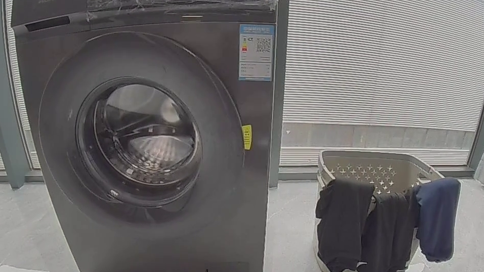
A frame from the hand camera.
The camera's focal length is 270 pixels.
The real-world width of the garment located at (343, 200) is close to 11.3 centimetres.
